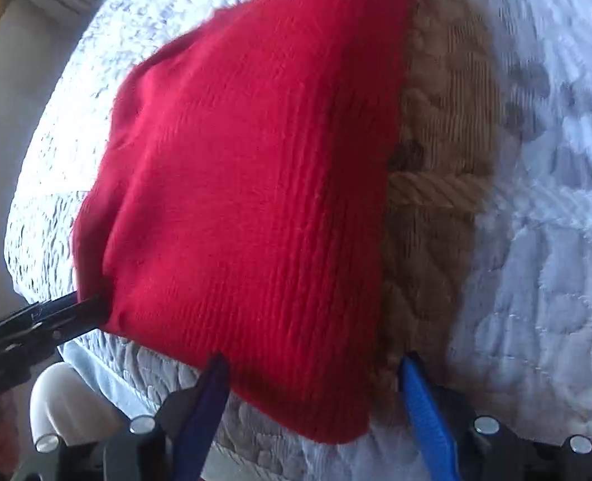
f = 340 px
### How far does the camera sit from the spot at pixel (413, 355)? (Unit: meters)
0.109

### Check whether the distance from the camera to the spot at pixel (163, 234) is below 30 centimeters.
Yes.

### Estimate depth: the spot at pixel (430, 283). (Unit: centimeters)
12.6

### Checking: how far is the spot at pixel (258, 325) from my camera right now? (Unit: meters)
0.119

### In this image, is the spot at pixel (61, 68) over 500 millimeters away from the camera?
Yes.

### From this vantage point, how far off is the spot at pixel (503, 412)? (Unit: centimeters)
9.9

